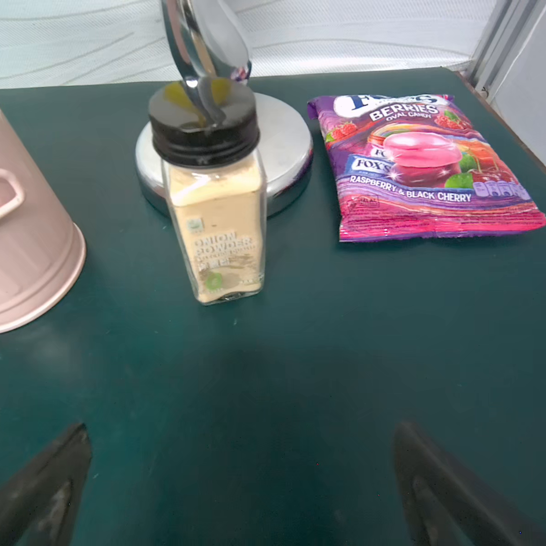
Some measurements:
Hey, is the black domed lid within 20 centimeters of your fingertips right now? Yes
